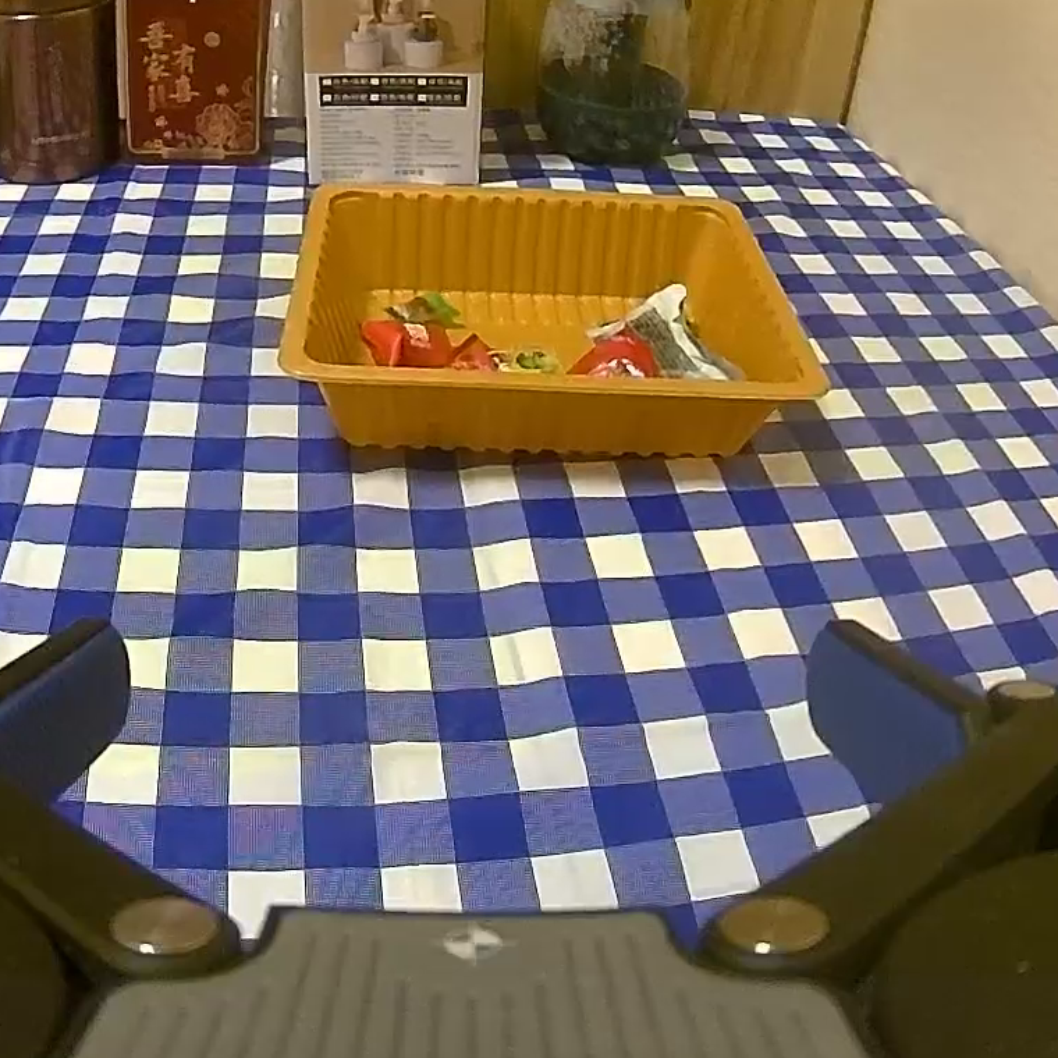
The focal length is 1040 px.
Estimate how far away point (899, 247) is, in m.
0.768
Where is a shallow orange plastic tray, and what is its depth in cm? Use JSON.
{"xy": [532, 270], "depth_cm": 66.3}
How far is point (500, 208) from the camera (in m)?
0.645
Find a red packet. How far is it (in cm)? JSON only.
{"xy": [191, 95], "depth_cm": 75.7}
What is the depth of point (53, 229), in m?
0.697
